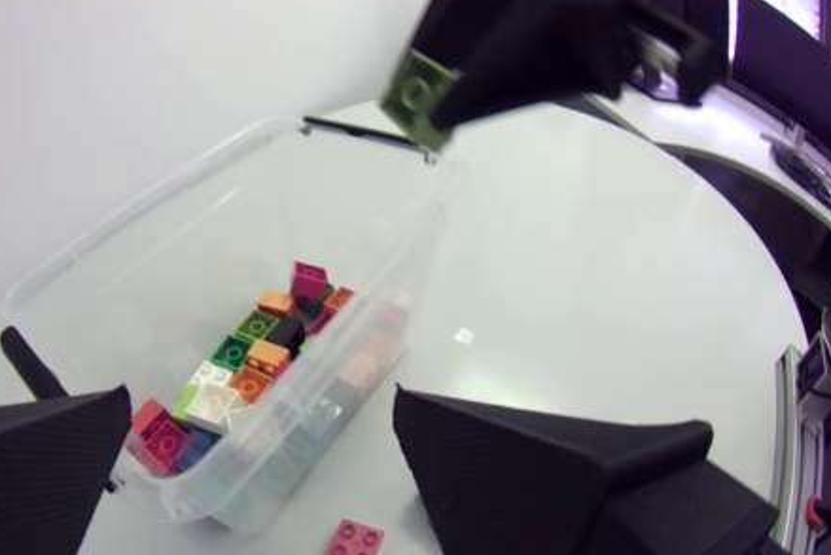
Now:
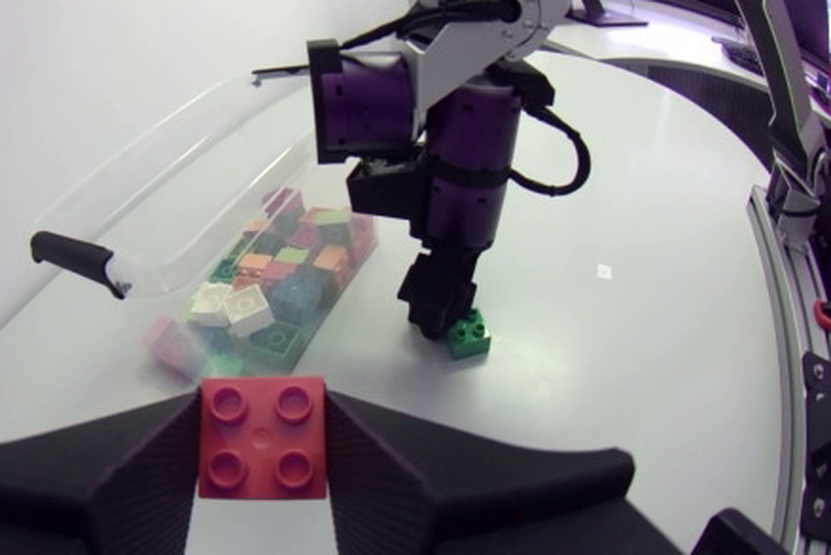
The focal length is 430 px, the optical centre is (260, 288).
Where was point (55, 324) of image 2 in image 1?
hidden
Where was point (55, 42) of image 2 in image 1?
[72, 21]
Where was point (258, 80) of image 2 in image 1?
[308, 128]
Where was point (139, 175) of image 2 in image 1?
[144, 235]
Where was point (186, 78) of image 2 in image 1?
[216, 80]
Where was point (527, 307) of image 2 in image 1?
hidden
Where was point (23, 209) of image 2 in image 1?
[11, 211]
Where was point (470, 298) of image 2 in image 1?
hidden
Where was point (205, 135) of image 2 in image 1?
[232, 186]
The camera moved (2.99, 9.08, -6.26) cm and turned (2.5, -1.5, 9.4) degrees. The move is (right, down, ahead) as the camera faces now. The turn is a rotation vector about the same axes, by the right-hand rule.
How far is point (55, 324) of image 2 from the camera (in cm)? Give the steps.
In image 1: hidden, so can't triangulate
Depth ~ 51.3 cm
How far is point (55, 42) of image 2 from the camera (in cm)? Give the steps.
In image 1: (72, 21)
Lens distortion: too large to triangulate
Depth ~ 50.6 cm
